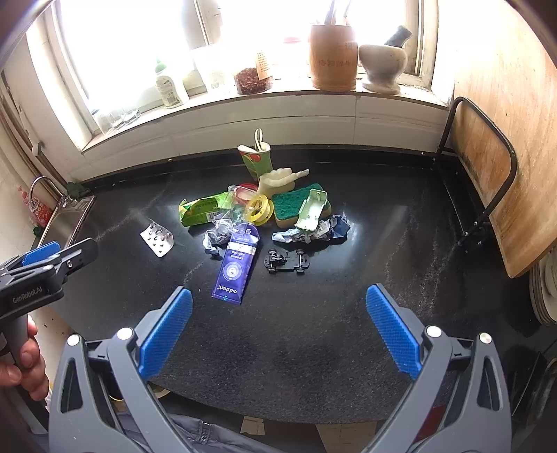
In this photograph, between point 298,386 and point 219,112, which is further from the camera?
point 219,112

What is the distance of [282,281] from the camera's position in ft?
1.11

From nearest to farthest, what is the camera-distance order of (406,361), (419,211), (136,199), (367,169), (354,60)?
(406,361), (354,60), (419,211), (367,169), (136,199)

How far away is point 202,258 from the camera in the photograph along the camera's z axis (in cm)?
38.1

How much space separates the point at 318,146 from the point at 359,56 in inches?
8.99

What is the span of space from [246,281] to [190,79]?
0.49 m

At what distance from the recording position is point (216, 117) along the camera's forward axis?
41.9 centimetres

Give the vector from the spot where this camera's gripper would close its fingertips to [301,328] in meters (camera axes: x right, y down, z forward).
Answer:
(0.031, 0.112, 0.164)

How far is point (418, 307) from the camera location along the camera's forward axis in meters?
0.28

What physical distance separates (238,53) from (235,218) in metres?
0.35

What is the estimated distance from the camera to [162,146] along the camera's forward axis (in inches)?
19.43

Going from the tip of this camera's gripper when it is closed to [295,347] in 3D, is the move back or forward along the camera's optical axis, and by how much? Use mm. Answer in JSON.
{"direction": "forward", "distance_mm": 148}

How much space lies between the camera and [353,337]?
0.895 feet

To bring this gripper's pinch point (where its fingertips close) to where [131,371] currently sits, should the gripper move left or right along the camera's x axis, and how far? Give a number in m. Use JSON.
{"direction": "left", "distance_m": 0.051}

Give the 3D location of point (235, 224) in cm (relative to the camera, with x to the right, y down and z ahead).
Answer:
(-8.0, -0.7, 38.2)

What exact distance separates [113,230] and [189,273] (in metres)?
0.33

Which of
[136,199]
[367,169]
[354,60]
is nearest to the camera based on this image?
[354,60]

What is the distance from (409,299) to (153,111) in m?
0.73

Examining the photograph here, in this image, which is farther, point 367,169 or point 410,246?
point 367,169

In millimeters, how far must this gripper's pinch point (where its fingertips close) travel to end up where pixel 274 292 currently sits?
211

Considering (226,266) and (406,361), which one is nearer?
(406,361)

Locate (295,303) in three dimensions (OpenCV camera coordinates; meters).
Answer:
(0.024, 0.115, 0.316)

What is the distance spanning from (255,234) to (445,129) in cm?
46.6

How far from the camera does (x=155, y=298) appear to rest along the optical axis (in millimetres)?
346

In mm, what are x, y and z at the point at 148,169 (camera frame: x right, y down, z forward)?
(-402, -182, 546)

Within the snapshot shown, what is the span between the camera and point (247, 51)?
11.99 inches

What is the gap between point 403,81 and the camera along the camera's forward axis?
35.1cm
